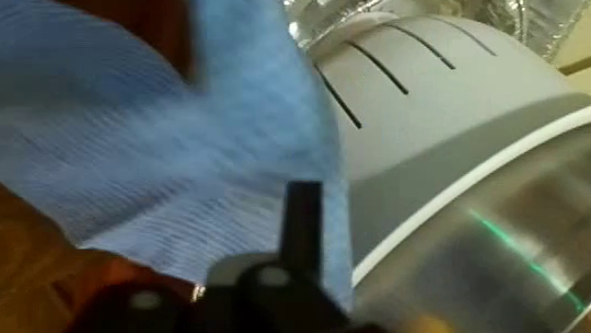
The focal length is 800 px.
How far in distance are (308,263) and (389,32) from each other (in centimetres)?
31.0

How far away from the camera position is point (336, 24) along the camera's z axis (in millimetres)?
414

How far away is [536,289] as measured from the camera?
33.2 cm

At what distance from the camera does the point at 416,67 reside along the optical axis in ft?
1.328

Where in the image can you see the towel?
(235, 103)

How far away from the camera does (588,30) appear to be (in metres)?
0.686

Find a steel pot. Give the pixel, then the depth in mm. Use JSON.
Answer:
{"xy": [487, 266], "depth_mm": 341}

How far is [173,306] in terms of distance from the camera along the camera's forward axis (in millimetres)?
115

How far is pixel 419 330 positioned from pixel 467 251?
0.040m

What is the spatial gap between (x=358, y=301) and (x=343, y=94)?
105mm

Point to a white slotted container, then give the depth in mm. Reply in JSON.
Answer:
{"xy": [433, 92], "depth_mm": 392}

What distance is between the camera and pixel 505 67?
1.352ft

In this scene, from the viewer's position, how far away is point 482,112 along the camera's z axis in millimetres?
380

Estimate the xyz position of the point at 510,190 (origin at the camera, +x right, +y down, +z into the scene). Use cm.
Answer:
(9.6, 1.0, 35.6)

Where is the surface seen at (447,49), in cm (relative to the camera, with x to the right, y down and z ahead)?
(7.9, -6.1, 41.6)

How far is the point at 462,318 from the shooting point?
33.8 centimetres
